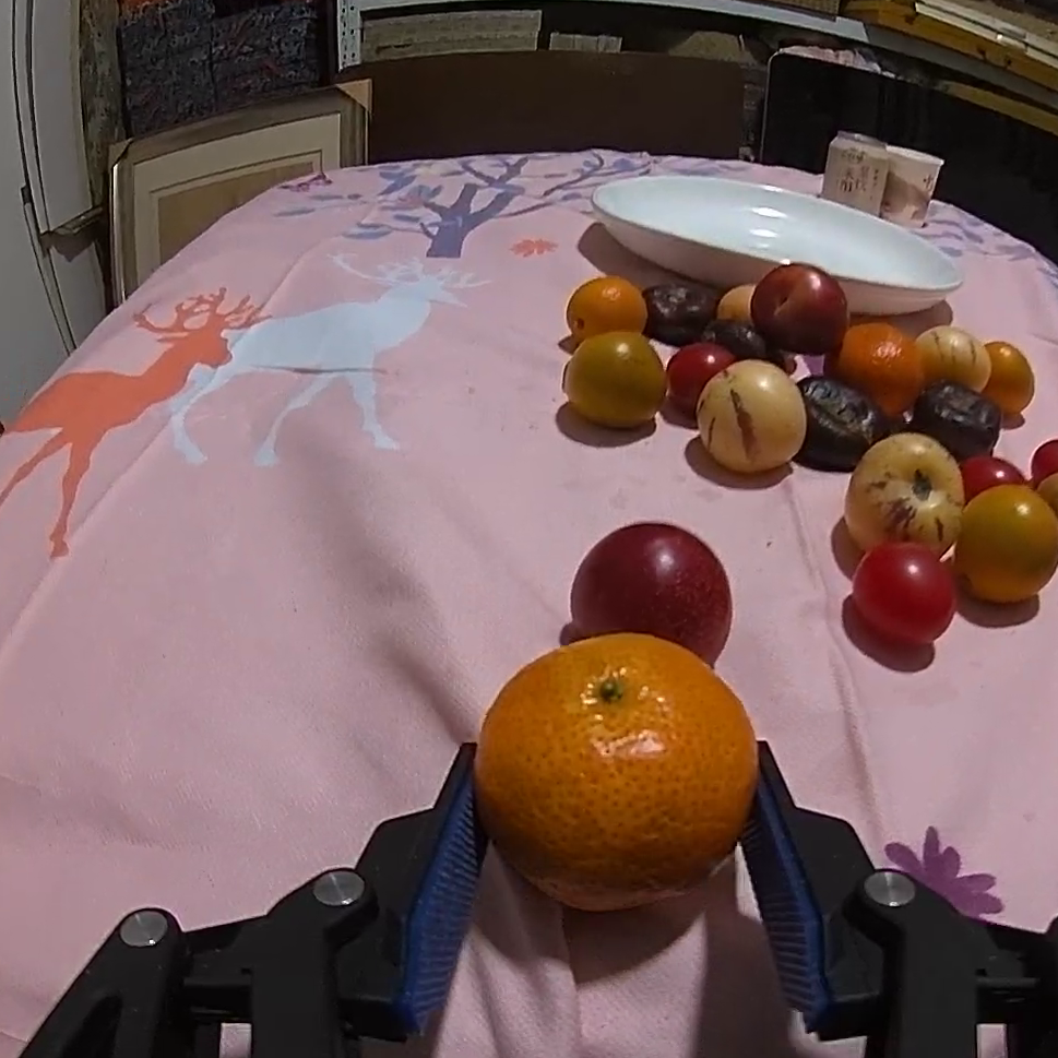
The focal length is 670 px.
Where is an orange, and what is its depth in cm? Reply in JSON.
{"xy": [611, 756], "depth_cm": 9.2}
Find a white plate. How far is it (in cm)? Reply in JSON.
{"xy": [685, 218], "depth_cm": 45.3}
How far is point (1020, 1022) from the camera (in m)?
0.06
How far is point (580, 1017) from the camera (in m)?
0.10
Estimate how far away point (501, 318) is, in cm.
32.0
